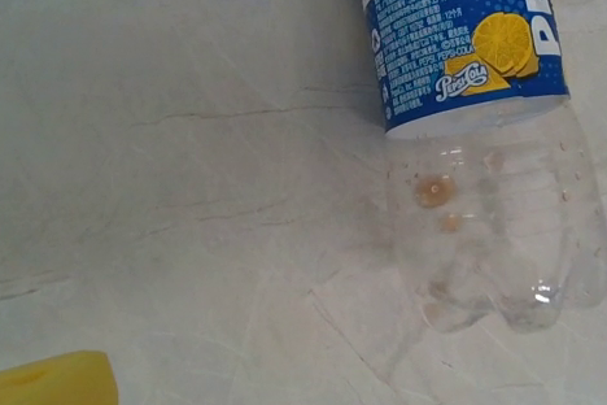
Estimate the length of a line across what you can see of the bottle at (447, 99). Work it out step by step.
Real size ≈ 5.2 cm
Endpoints: (384, 109), (565, 83)
Size in the image = √((565 − 384)² + (109 − 83)²) = 183 px
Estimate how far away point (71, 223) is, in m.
0.14
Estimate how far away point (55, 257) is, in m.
0.14
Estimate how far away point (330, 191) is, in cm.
17.2
